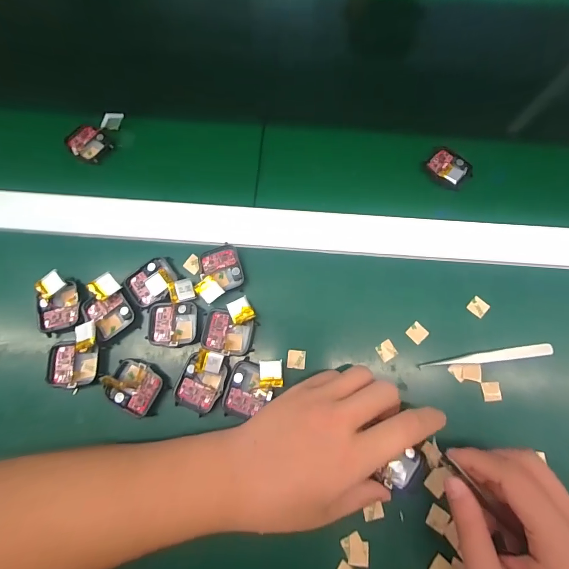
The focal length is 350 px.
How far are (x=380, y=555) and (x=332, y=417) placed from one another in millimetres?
132

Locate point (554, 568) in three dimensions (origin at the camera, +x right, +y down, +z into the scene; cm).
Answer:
(15.3, 15.8, 21.3)

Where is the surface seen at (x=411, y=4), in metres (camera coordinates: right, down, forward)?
(0.310, -0.685, 0.775)

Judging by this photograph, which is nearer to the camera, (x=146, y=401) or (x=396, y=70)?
(x=146, y=401)

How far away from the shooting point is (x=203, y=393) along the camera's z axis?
0.31 meters

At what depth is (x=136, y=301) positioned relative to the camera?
12.66 inches

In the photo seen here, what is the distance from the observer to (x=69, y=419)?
0.31m

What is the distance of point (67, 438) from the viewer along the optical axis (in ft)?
1.02

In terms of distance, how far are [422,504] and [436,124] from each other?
3.133 ft

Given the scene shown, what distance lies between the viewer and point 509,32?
71.0 centimetres

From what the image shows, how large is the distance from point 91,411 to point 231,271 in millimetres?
168

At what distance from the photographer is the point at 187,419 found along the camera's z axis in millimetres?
302

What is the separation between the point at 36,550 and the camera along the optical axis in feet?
0.76

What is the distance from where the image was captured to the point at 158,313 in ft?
1.04

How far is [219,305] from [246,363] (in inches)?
2.25

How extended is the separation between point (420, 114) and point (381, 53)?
7.89 inches

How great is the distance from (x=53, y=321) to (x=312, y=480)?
25.6 cm

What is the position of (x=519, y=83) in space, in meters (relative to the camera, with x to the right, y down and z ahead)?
(0.546, -0.471, 0.756)

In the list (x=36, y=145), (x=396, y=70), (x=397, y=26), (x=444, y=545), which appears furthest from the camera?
(x=396, y=70)

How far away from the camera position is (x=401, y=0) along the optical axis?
2.551 feet

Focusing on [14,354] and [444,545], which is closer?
[444,545]

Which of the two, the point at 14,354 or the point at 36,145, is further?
the point at 36,145

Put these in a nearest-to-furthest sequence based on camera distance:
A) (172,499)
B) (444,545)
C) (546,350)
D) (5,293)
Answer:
(172,499) < (444,545) < (546,350) < (5,293)
